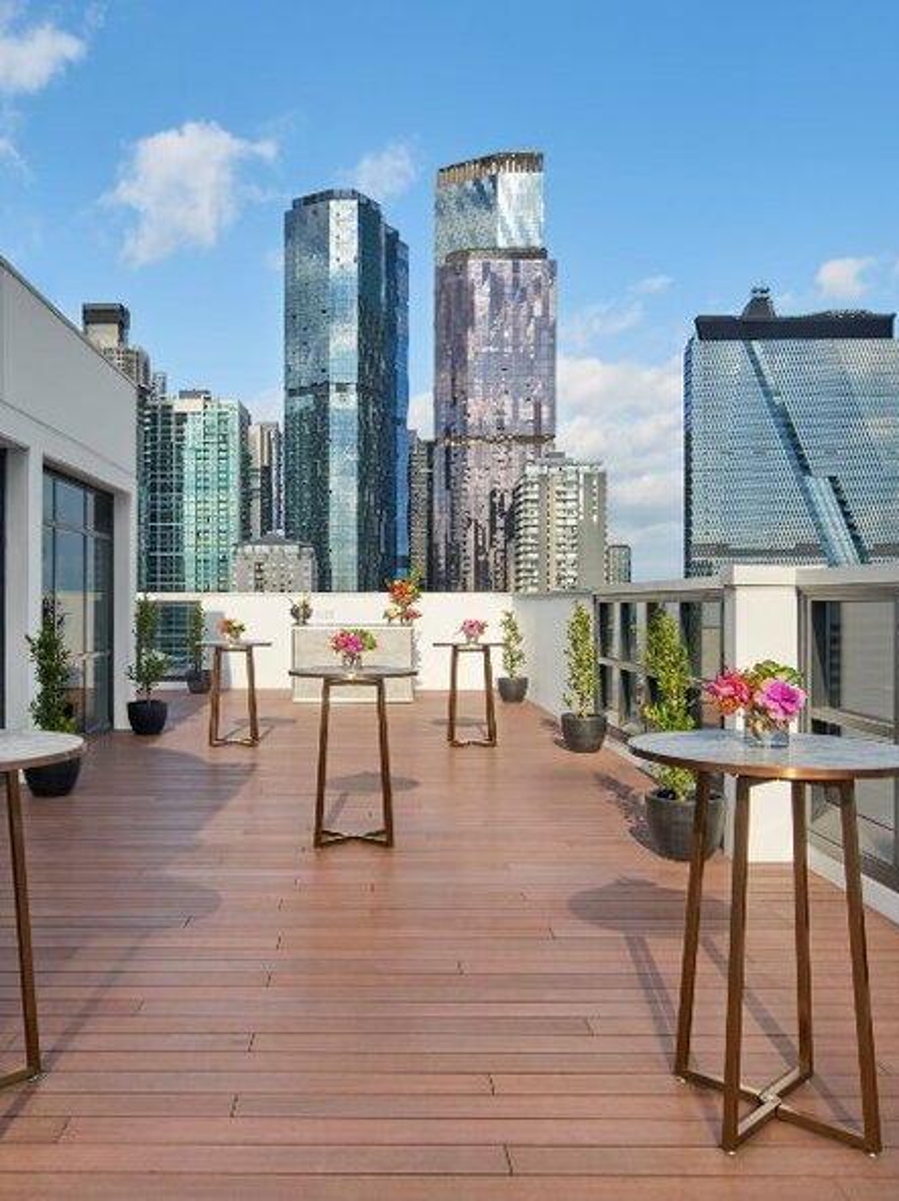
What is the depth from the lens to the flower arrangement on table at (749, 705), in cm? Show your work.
Opposite edges: (704, 692), (805, 692)
Physical size across the line of sight ≈ 25.3 cm
Apparent size = 805 − 704 = 101 px
Focal length ≈ 920 px
Distance from the camera = focal length × physical size ÷ apparent size = 920 × 25.3 ÷ 101 = 230.5 cm
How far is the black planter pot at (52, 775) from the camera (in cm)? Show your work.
Opposite edges: (25, 781), (81, 768)
Physical size across the line of sight ≈ 38.8 cm
Apparent size = √((81 − 25)² + (781 − 768)²) = 57 px
Distance from the camera = focal length × physical size ÷ apparent size = 920 × 38.8 ÷ 57 = 626.2 cm
